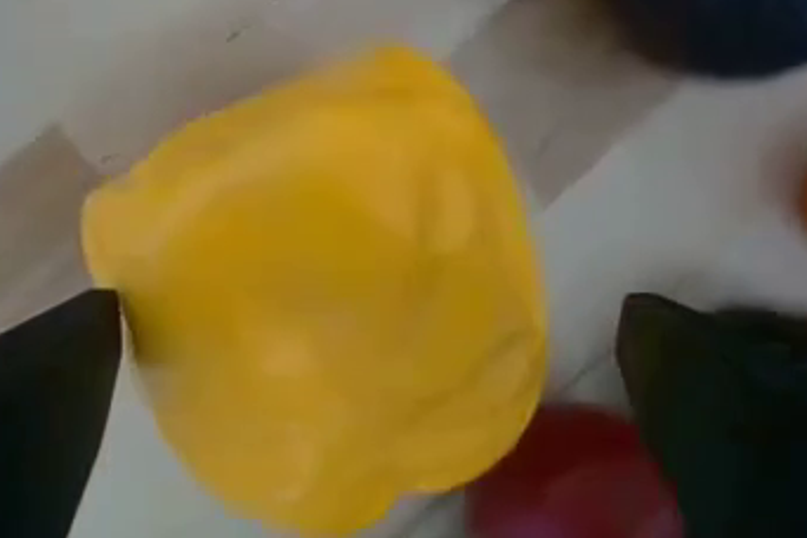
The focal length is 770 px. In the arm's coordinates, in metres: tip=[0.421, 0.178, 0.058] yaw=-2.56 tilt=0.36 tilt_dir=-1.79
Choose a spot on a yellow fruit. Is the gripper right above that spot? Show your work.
Yellow fruit: at (324, 296)
Spot straight below the gripper: (374, 324)
Offset right in the picture ≈ -0.008 m
Offset up in the picture ≈ 0.005 m
Picture right, in the arm's axes = (cos(yaw), sin(yaw)) = (cos(-2.56), sin(-2.56)) = (-0.836, -0.549)
Picture up, in the arm's axes = (-sin(yaw), cos(yaw)) = (0.549, -0.836)
Move = offset right · picture right + offset up · picture up = -0.008 · (-0.836, -0.549) + 0.005 · (0.549, -0.836) = (0.009, 0.000) m
New position = tip + move = (0.421, 0.178) + (0.009, 0.000) = (0.430, 0.178) m
Length of the move = √(0.009² + 0.000²) = 0.009 m
Lined up (within 0.02 m)? 0.009 < 0.02, so yes
